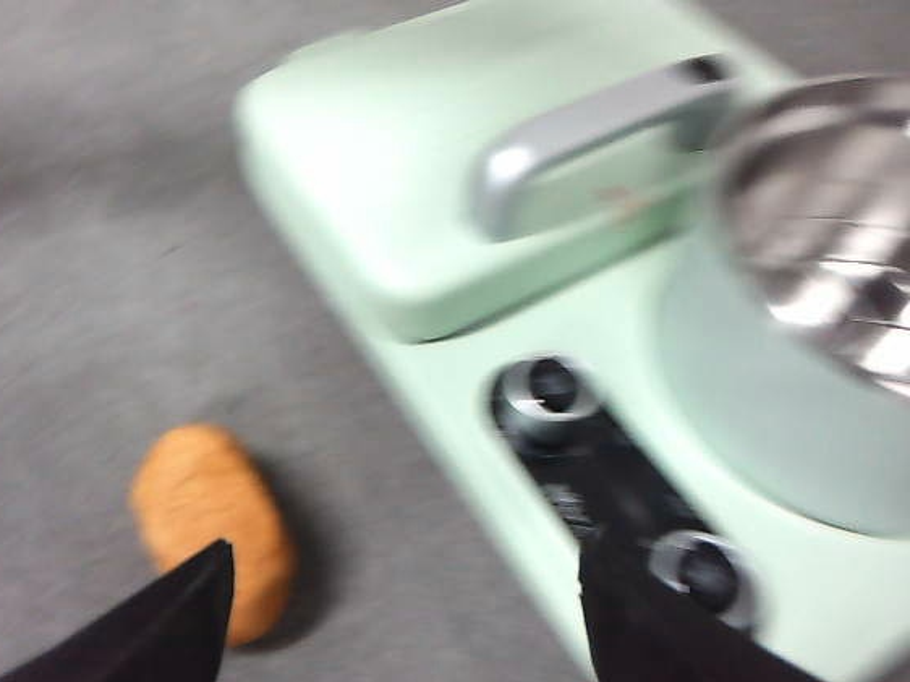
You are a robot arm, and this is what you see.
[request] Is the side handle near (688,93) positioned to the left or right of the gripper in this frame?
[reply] Right.
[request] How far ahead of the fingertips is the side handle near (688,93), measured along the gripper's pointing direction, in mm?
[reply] 214 mm.
